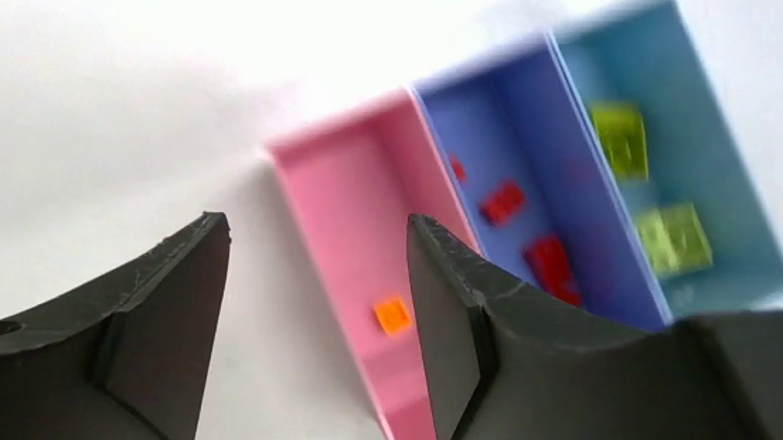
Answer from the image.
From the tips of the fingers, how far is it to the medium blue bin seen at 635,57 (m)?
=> 0.258
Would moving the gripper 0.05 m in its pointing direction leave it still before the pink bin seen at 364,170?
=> Yes.
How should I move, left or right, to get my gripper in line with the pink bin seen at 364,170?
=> right
